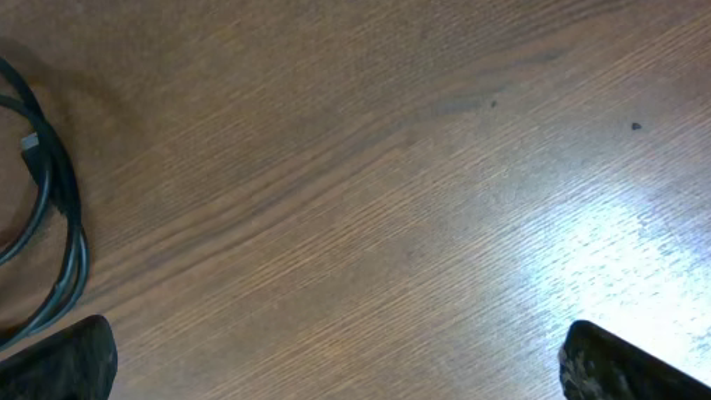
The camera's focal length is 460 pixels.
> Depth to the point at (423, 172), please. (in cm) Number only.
26
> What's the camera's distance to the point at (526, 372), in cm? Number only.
28
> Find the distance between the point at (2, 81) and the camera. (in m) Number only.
0.23
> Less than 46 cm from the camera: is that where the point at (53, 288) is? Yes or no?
yes
